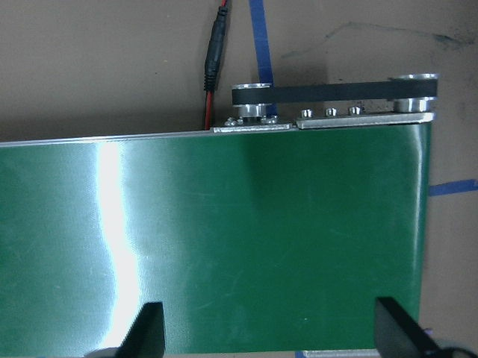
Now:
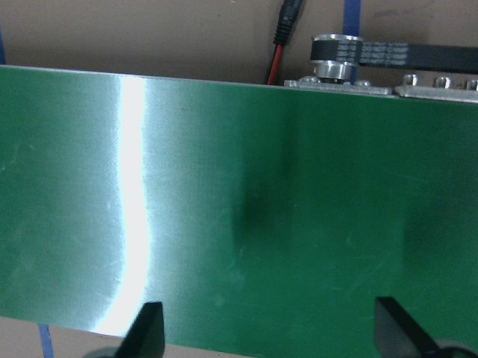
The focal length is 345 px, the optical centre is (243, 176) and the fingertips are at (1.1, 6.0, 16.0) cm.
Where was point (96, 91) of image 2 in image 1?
[74, 157]
